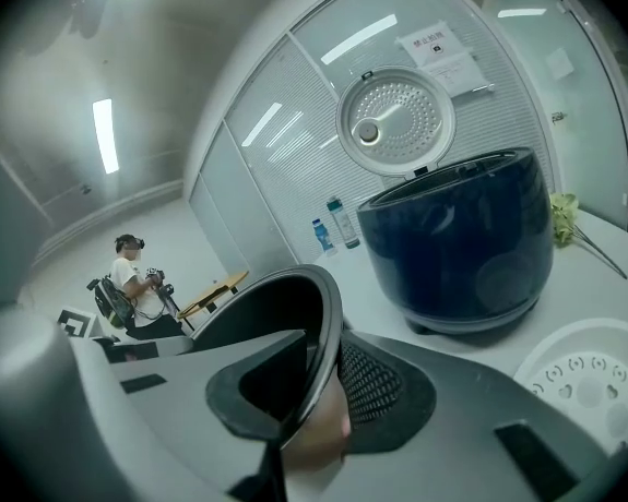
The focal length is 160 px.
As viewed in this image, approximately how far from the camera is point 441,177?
0.867 feet

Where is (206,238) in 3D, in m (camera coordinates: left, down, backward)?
(2.164, -0.253, -3.028)

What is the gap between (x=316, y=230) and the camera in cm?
81.9

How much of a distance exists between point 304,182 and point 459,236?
4.310ft

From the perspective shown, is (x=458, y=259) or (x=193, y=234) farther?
(x=193, y=234)

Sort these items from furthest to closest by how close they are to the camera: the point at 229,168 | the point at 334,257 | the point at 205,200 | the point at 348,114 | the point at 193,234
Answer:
the point at 193,234 → the point at 205,200 → the point at 229,168 → the point at 334,257 → the point at 348,114

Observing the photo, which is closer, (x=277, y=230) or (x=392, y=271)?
(x=392, y=271)

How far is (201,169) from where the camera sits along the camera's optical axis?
6.760ft

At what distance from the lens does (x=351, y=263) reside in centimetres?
62.7

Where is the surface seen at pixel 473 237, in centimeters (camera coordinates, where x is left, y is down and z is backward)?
(-12.9, -1.1, -10.1)

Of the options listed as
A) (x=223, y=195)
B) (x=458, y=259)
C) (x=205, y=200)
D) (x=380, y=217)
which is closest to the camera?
(x=458, y=259)

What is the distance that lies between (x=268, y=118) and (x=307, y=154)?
20.50 inches

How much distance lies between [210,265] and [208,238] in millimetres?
541

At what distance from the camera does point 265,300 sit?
184mm

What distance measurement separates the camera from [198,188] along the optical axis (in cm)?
234.9

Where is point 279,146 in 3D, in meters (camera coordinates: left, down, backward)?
(0.299, -0.875, -1.242)

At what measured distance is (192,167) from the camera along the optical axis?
7.073 feet

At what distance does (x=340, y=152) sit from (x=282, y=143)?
0.524 meters

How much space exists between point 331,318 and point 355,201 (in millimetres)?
1134

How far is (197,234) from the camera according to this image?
2.917 m

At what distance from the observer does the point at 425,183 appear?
28.5 cm

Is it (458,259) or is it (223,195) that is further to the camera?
(223,195)

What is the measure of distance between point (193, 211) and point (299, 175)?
9.099ft
